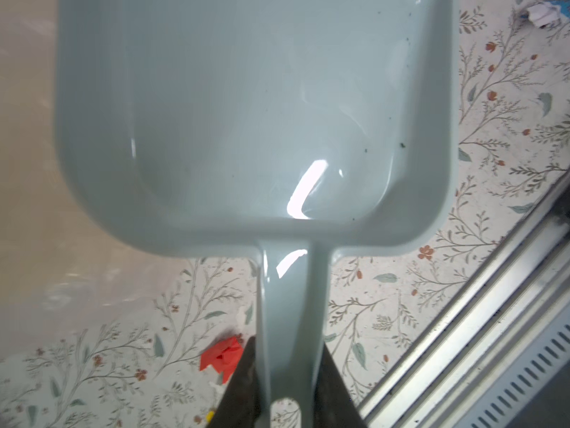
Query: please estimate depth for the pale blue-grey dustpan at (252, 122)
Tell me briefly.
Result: The depth of the pale blue-grey dustpan at (252, 122) is 8.7 centimetres.
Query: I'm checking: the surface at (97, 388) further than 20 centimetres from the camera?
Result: Yes
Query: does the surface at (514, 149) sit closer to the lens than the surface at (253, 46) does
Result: No
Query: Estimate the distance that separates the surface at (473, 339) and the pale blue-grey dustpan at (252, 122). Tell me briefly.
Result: The surface at (473, 339) and the pale blue-grey dustpan at (252, 122) are 37.4 centimetres apart.
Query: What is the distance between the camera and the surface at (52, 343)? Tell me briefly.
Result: In camera coordinates, the surface at (52, 343) has a depth of 38.6 centimetres.
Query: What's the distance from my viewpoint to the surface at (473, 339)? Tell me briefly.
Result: From the viewpoint of this photo, the surface at (473, 339) is 30.2 centimetres away.
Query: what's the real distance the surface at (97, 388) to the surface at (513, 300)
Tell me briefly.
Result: Straight-line distance, the surface at (97, 388) to the surface at (513, 300): 59.8 centimetres.
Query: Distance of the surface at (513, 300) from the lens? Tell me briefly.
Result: From the lens, the surface at (513, 300) is about 29.3 centimetres away.
